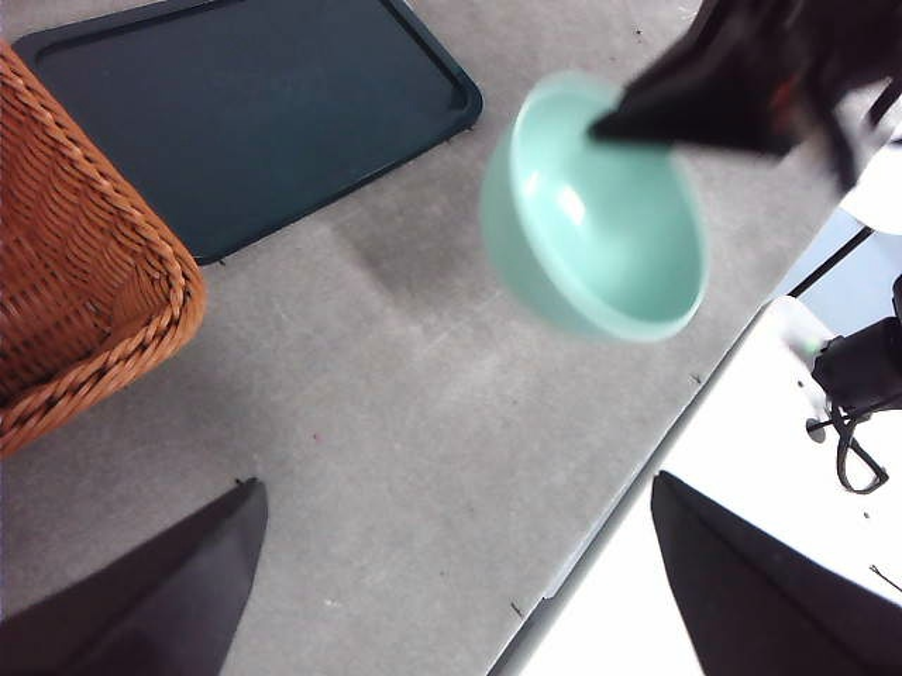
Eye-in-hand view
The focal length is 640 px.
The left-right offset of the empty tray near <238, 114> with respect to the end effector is 13.8 cm left.
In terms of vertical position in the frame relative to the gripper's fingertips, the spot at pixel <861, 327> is further up.
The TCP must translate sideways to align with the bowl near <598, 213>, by 7.7 cm right.
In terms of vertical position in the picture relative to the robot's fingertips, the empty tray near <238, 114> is further up.
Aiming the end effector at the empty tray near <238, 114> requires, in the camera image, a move up.
